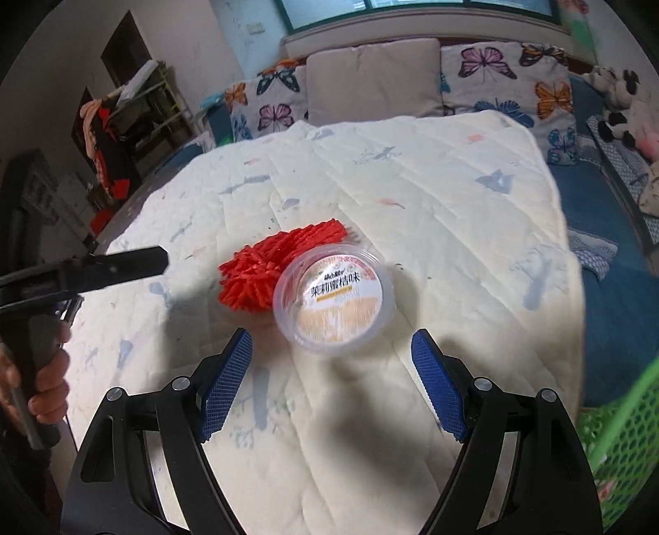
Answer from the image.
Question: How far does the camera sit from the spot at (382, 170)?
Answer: 27 cm

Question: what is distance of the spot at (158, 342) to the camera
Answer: 21 cm

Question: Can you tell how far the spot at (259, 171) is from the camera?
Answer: 37 cm

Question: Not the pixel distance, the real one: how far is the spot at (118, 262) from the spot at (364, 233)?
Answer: 19 cm

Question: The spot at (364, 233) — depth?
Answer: 22 cm

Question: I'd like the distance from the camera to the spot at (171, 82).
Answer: 126 cm

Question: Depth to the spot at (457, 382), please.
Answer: 7 cm

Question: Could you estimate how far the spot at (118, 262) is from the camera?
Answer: 11 cm

